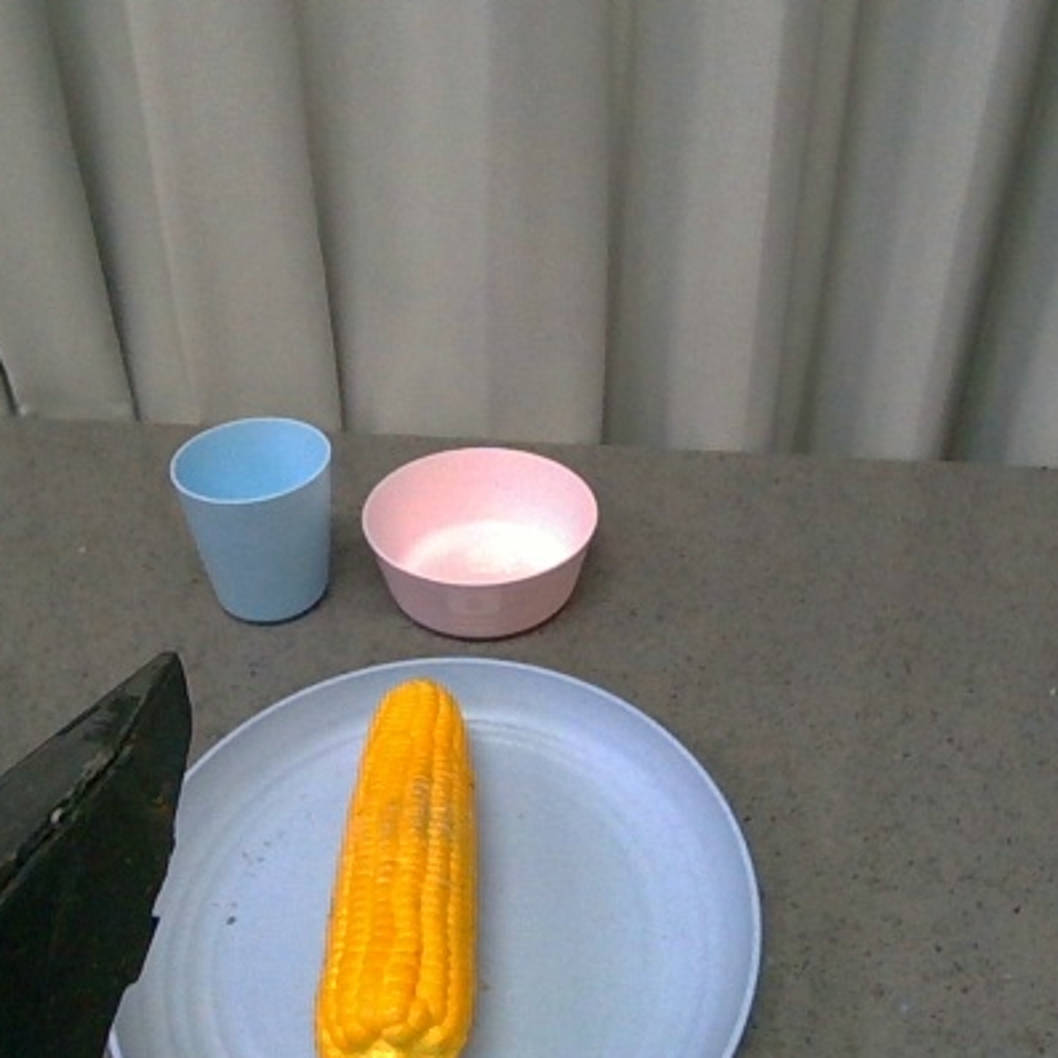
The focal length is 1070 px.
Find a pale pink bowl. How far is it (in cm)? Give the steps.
Pixel: (478, 534)
Endpoints: (369, 543), (587, 543)
Size in the image = 587 - 369 = 218 px
True size ≈ 11.1 cm
Depth = focal length * true size / size in the image = 1070 * 11.1 / 218 = 54.5 cm
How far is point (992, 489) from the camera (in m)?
0.638
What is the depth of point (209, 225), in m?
0.620
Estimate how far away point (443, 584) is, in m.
0.500
